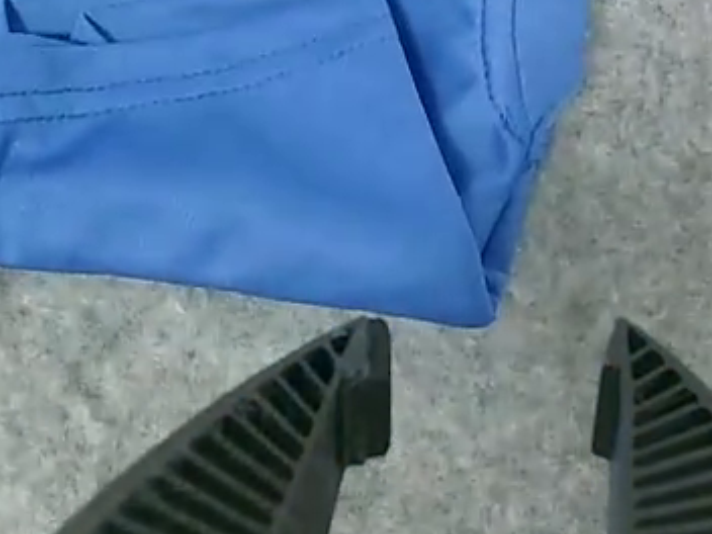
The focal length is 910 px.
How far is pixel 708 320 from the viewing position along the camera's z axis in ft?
0.824

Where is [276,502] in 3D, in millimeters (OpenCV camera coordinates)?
(-8, 25, 100)

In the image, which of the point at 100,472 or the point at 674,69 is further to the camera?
the point at 674,69

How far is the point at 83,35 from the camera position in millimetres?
229

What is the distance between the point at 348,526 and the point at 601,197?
0.111m

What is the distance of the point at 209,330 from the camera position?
0.237 m

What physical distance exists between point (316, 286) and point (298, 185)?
2.4 cm

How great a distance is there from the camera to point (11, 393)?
0.759 ft

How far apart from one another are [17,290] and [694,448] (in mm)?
178

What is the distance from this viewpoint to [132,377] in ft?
0.768

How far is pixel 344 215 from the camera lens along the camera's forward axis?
0.713ft

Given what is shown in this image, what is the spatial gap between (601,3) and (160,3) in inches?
4.88

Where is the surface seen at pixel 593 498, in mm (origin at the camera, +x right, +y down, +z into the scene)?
(63, 61, 242)

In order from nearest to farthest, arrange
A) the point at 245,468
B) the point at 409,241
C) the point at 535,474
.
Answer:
the point at 245,468
the point at 409,241
the point at 535,474

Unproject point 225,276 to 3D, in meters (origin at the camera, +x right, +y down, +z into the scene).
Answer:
(-0.031, 0.002, 0.220)

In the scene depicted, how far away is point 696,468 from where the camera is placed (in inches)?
3.92

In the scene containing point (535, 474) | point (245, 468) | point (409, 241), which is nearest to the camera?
point (245, 468)

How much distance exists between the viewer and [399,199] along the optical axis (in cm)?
21.8

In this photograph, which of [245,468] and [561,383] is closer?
[245,468]

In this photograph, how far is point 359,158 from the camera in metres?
0.220

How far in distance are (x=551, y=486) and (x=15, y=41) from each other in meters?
0.173

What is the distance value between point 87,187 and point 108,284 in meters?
0.030
